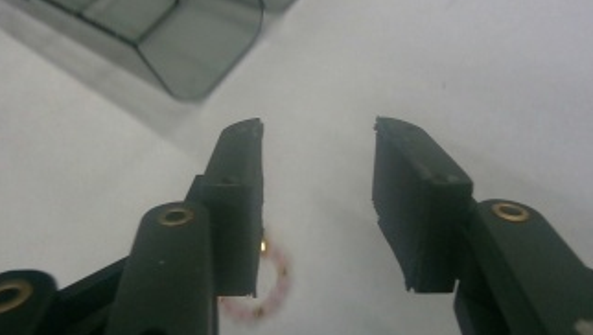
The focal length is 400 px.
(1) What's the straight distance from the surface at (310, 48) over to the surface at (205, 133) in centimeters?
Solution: 6.1 centimeters
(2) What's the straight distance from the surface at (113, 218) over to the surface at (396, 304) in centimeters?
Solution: 11.2 centimeters
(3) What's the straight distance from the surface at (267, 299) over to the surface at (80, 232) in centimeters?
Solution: 8.4 centimeters
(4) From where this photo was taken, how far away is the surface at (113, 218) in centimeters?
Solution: 15.9 centimeters
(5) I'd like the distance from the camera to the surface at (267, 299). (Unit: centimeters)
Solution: 13.1 centimeters
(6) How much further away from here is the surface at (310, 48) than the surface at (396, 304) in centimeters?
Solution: 5.8 centimeters
